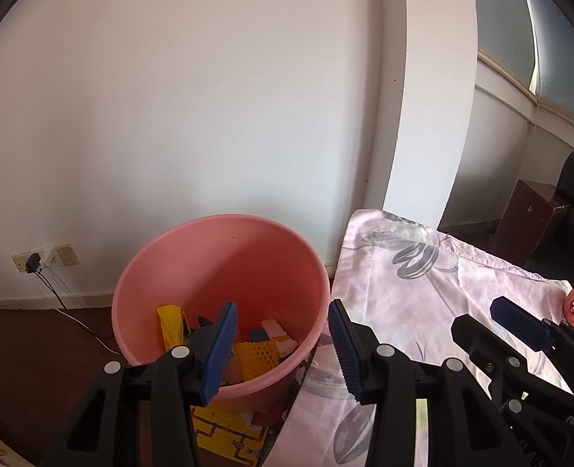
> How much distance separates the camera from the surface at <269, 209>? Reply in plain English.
Depth: 68.7 cm.
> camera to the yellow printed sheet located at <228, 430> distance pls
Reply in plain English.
Looks like 27.4 cm.
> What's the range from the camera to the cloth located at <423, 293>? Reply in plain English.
About 25.3 cm.
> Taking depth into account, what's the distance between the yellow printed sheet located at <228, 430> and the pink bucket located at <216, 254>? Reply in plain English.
Close to 28.1 cm.
